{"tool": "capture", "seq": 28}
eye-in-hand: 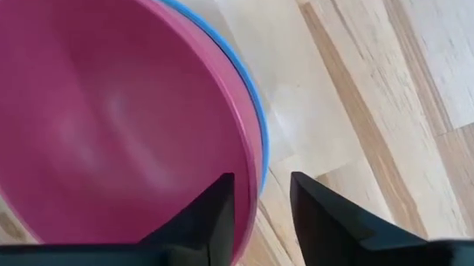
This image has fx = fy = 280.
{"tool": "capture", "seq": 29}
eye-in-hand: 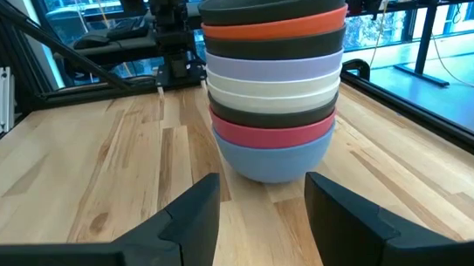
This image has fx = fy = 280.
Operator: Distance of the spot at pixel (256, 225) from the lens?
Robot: 11.5 in
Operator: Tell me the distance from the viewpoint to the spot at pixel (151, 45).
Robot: 40.3 in
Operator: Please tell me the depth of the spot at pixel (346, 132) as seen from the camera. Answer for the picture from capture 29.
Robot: 17.5 in
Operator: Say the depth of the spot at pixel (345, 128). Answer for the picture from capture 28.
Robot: 7.4 in
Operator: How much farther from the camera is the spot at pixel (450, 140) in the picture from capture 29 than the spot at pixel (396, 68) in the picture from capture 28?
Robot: 8.8 in
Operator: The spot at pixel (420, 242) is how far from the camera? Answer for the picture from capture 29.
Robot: 2.2 in
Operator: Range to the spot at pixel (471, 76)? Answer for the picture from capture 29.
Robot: 108.6 in
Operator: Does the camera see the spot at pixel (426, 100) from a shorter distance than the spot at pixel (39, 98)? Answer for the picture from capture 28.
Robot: no
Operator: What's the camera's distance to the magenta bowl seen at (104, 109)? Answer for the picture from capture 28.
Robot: 6.5 in
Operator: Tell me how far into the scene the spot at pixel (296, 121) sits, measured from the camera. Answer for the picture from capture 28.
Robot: 7.6 in
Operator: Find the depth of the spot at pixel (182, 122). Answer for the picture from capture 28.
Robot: 6.4 in
